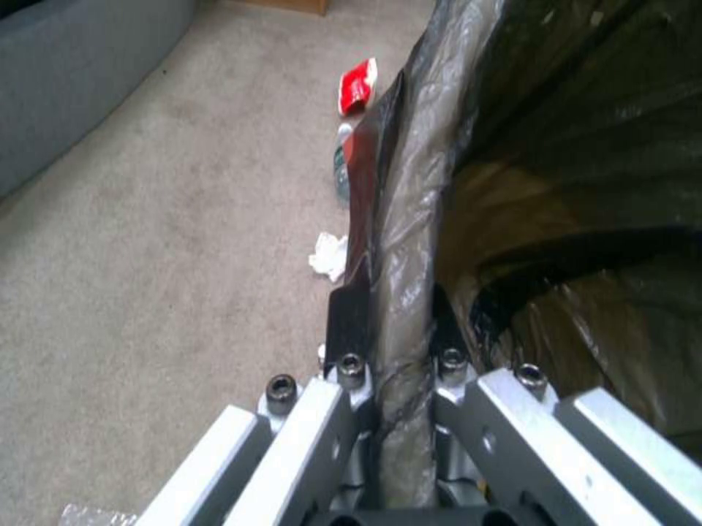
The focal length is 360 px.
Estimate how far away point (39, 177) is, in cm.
64.6
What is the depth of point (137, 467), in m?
0.411
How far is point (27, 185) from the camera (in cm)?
63.0
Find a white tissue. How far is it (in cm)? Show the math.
Location: (329, 253)
Opposite edges: (325, 275), (329, 234)
Apparent size = sqrt((329 - 325)**2 + (275 - 234)**2) = 41 px
True size ~ 7.1 cm
Distance = focal length * true size / apparent size = 360 * 7.1 / 41 = 62.3 cm
